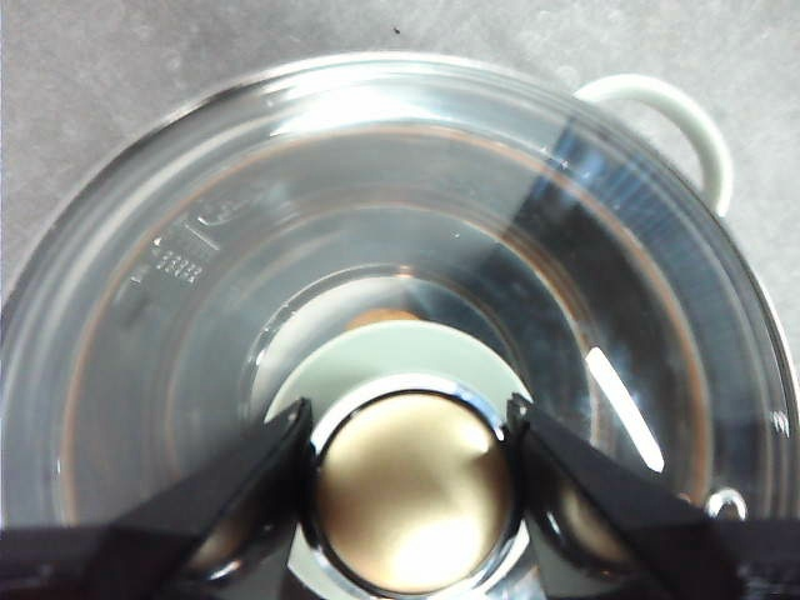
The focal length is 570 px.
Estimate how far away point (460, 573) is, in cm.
10.6
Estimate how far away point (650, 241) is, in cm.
19.4
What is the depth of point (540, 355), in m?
0.254
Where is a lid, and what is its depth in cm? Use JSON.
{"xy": [343, 190], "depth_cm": 21.5}
